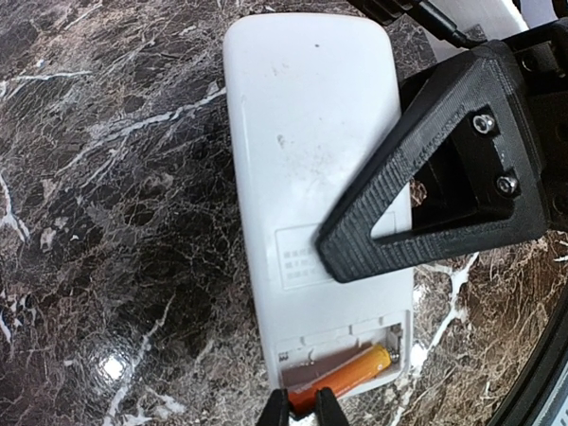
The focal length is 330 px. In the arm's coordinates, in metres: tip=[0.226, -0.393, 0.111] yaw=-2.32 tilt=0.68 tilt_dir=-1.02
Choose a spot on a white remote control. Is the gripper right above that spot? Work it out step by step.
White remote control: pixel (312, 161)
Spot straight below the gripper: (300, 397)
Error right in the image ≈ 0.000 m
Error up in the image ≈ 0.069 m
Image right, in the arm's axes = (cos(yaw), sin(yaw)) = (cos(-2.32), sin(-2.32)) = (-0.681, -0.732)
Image up, in the arm's axes = (-sin(yaw), cos(yaw)) = (0.732, -0.681)
Move = error right * image right + error up * image up = 0.000 * (-0.681, -0.732) + 0.069 * (0.732, -0.681) = (0.051, -0.047) m
Target = tip + move = (0.226, -0.393) + (0.051, -0.047) = (0.277, -0.440) m
Length of the move = sqrt(0.051^2 + (-0.047)^2) = 0.069 m
Lined up (within 0.02 m)? 0.069 >= 0.02, so no
